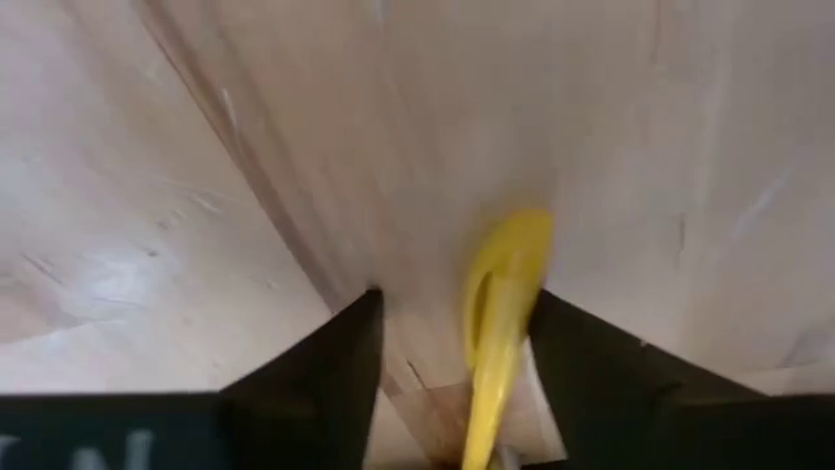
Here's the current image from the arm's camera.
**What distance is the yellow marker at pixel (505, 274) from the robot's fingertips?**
19 millimeters away.

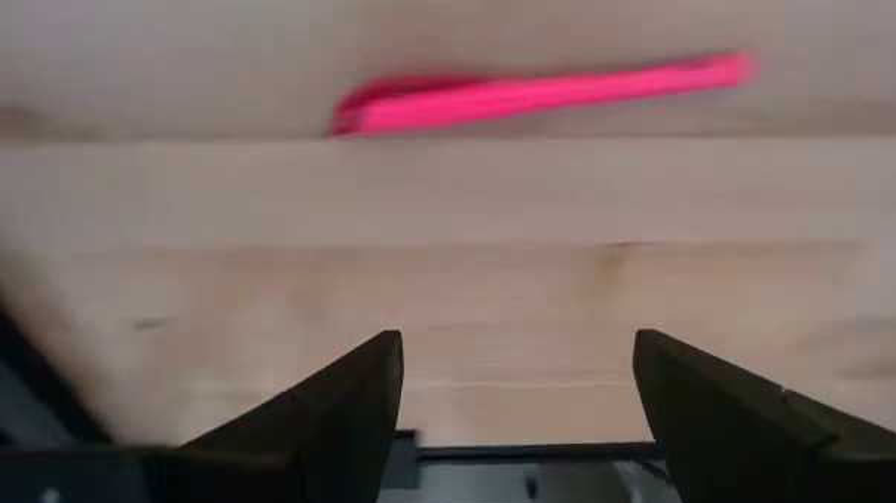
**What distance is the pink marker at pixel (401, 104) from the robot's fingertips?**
99 millimeters away.

